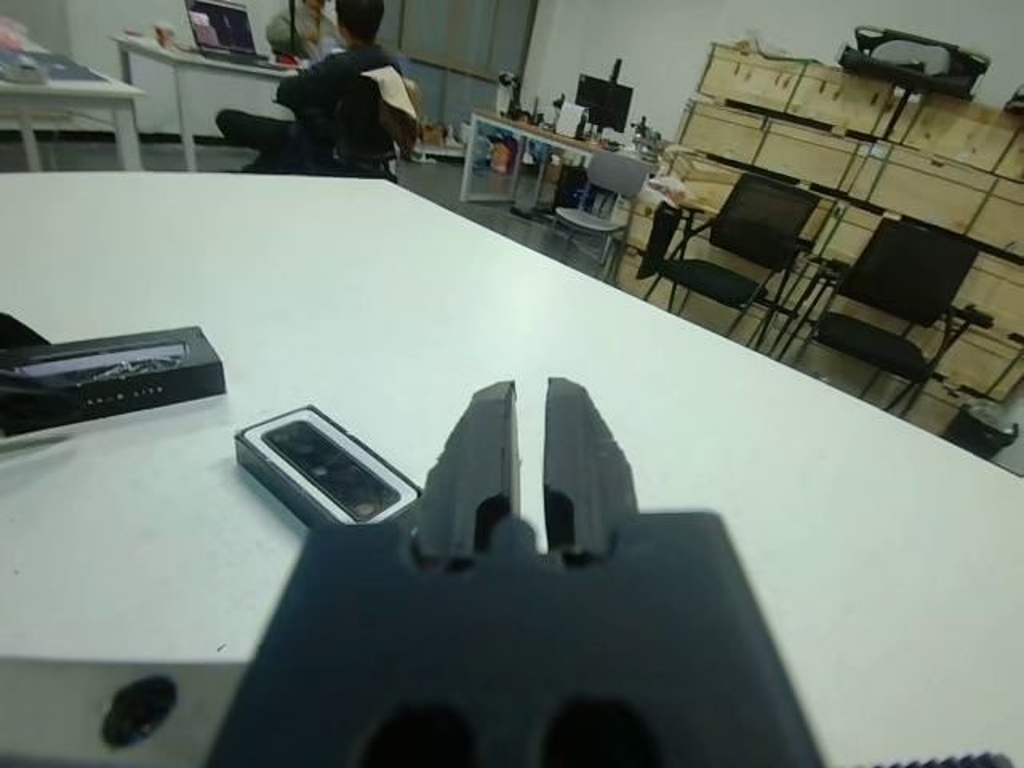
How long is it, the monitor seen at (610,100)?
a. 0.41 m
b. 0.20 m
a
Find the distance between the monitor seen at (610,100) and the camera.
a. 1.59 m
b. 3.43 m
b
